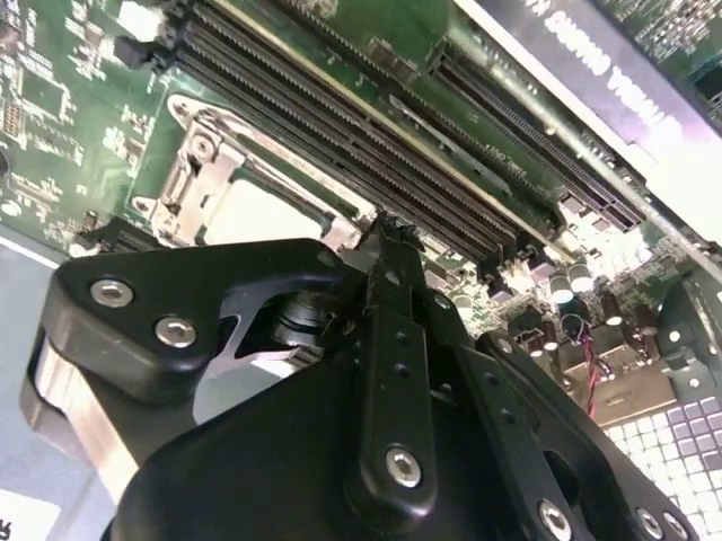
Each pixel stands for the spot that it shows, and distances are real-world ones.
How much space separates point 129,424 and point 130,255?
0.097ft

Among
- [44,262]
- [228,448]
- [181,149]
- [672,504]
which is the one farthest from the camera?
[44,262]

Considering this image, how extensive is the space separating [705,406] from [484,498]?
0.144 meters

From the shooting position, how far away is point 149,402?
68 millimetres

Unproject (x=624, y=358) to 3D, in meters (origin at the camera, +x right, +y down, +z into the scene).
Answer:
(0.113, 0.039, 0.190)

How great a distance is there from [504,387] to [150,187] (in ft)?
0.523

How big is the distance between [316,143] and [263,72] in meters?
0.028

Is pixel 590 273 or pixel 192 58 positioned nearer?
pixel 192 58

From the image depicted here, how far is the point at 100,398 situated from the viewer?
66 mm

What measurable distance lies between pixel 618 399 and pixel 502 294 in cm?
7.7

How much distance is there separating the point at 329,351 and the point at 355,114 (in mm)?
78

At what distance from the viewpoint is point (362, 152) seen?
0.154 meters

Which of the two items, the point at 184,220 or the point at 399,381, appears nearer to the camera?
the point at 399,381

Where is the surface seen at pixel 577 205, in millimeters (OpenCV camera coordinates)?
(77, -22, 157)

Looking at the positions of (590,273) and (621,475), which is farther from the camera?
(590,273)

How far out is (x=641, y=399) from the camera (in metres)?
0.183

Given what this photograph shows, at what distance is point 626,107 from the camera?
66 millimetres

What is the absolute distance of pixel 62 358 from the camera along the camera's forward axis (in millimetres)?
69

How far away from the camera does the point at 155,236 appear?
0.647ft

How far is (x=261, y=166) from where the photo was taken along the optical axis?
163mm

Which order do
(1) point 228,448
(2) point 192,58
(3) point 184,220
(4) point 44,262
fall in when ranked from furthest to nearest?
(4) point 44,262 → (3) point 184,220 → (2) point 192,58 → (1) point 228,448

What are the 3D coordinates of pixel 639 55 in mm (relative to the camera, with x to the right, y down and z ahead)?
(39, -30, 62)

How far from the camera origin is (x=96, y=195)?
192mm
